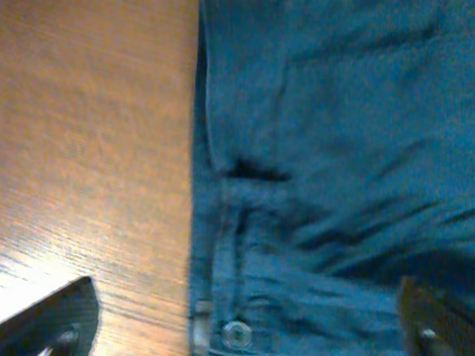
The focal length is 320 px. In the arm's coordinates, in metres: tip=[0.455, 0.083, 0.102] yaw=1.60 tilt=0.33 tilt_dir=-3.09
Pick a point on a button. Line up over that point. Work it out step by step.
Button: pixel (237, 331)
Going straight down, the gripper lands at: (250, 211)
Gap right in the image ≈ -0.008 m
Gap up in the image ≈ -0.083 m
Image right, in the arm's axes = (cos(yaw), sin(yaw)) = (cos(1.60), sin(1.60)) = (-0.029, 1.000)
Image up, in the arm's axes = (-sin(yaw), cos(yaw)) = (-1.000, -0.029)
Move = gap right × image right + gap up × image up = -0.008 × (-0.029, 1.000) + (-0.083) × (-1.000, -0.029) = (0.083, -0.006) m
Goal = tip + move = (0.455, 0.083) + (0.083, -0.006) = (0.538, 0.077) m
Length of the move = √(0.083² + (-0.006)²) = 0.083 m
Already lined up (within 0.02 m)? 0.083 ≥ 0.02, so no
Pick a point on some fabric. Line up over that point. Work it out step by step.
Fabric: pixel (380, 146)
Going straight down, the gripper lands at: (250, 211)
Gap right in the image ≈ 0.078 m
Gap up in the image ≈ 0.041 m
Image right, in the arm's axes = (cos(yaw), sin(yaw)) = (cos(1.60), sin(1.60)) = (-0.029, 1.000)
Image up, in the arm's axes = (-sin(yaw), cos(yaw)) = (-1.000, -0.029)
Move = gap right × image right + gap up × image up = 0.078 × (-0.029, 1.000) + 0.041 × (-1.000, -0.029) = (-0.043, 0.077) m
Goal = tip + move = (0.455, 0.083) + (-0.043, 0.077) = (0.412, 0.160) m
Length of the move = √((-0.043)² + 0.077²) = 0.088 m
Already lined up (within 0.02 m)? 0.088 ≥ 0.02, so no
